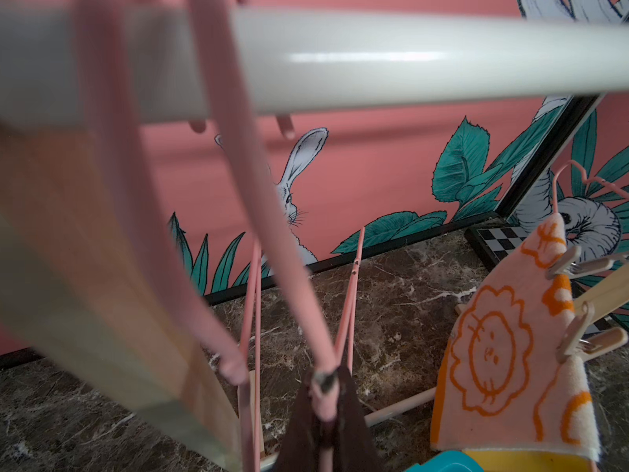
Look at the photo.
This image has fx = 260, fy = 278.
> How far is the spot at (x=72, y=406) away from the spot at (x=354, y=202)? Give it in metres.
approximately 0.536 metres
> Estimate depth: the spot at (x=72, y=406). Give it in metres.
approximately 0.391 metres
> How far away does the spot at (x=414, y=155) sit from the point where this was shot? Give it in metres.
approximately 0.515 metres
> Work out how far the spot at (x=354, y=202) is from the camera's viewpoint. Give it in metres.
approximately 0.533 metres
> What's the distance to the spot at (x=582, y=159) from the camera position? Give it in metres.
approximately 0.601 metres
